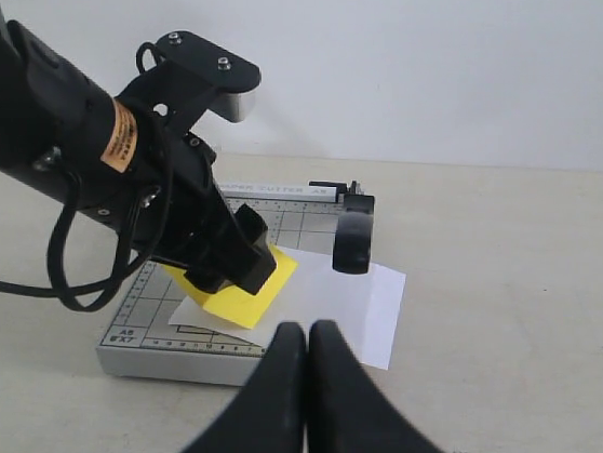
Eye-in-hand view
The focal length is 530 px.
If you stretched a string from the cube at pixel (249, 308) straight to the spot at (445, 401), how long would it be?
approximately 0.163 metres

Which is the closer of the two, the white paper at pixel (345, 297) or the spot at (257, 385)?
the spot at (257, 385)

Is the cube at pixel (249, 308) more distant from the camera than 0.2 metres? Reply YES or NO.
YES

Tell me how far into the scene the spot at (445, 401) sits, measured from the camera.
approximately 0.406 metres

Farther one, the spot at (597, 23) or the spot at (230, 392)?
the spot at (597, 23)

The spot at (351, 281) and the spot at (298, 212): which of them is farther from the lens?
the spot at (298, 212)

depth of the spot at (585, 340)
approximately 0.450 metres

I'm wondering how far the white paper at pixel (345, 297) is from the spot at (230, 392).
approximately 0.116 metres

